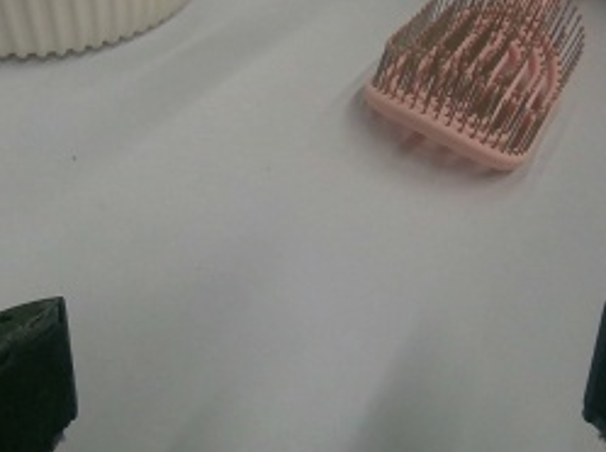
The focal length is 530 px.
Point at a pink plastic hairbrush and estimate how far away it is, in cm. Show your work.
Location: (480, 57)
Edges: (409, 22), (557, 96)
Size in the image = √((557 - 409)² + (96 - 22)²) = 165 px
Actual size ≈ 7.5 cm
Depth = focal length × actual size / size in the image = 530 × 7.5 / 165 = 24.1 cm
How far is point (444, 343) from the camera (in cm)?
15.9
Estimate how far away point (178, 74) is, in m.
0.218
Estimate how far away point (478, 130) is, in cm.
20.5
